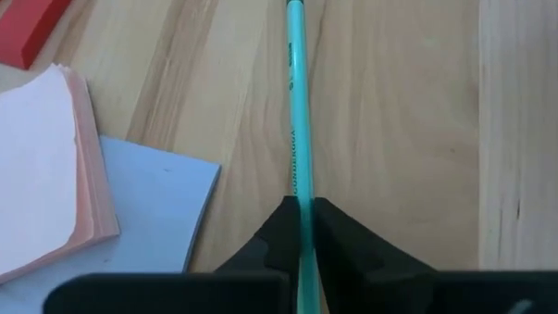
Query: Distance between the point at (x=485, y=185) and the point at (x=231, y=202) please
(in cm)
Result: 8.9
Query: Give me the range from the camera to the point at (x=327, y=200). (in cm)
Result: 10.2
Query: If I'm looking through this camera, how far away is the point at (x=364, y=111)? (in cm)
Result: 11.3
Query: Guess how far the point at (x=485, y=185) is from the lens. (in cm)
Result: 10.3
